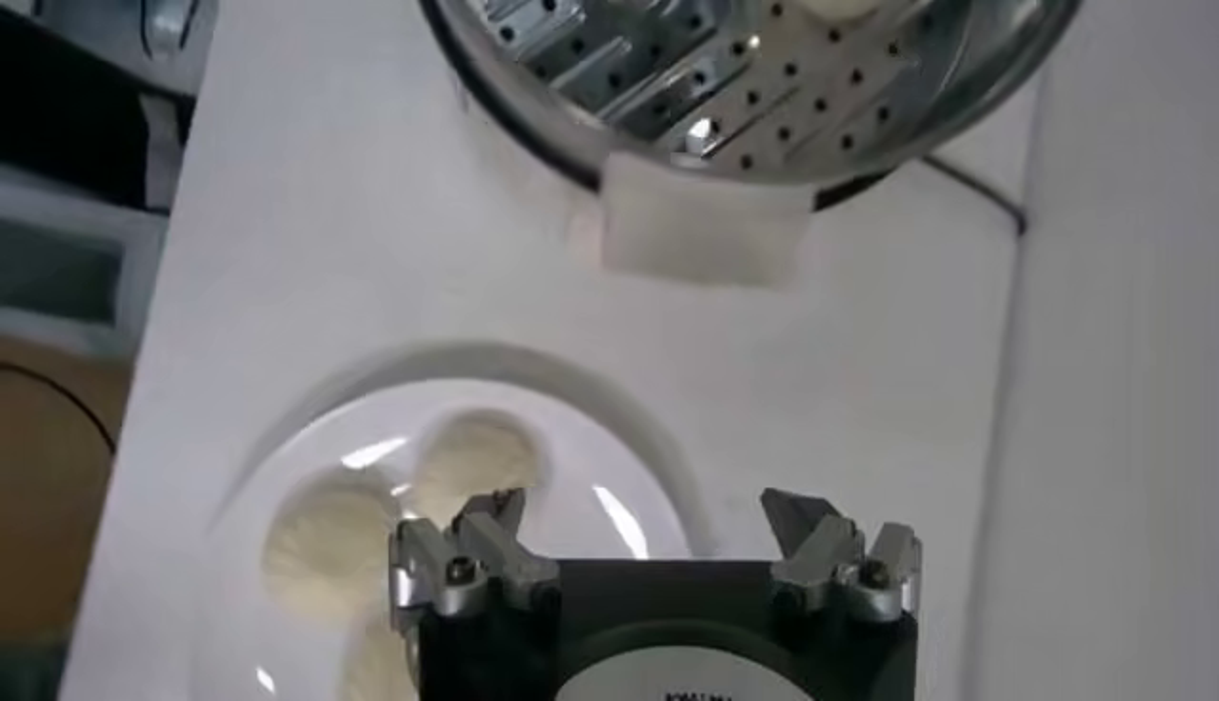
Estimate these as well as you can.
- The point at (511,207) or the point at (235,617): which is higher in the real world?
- The point at (235,617)
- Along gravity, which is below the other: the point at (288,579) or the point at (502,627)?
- The point at (288,579)
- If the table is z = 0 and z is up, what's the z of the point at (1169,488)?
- 0.123 m
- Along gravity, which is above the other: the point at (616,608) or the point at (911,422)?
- The point at (616,608)
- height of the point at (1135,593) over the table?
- 0.111 m
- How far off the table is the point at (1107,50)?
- 0.044 m
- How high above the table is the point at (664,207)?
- 0.194 m
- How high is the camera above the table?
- 0.430 m
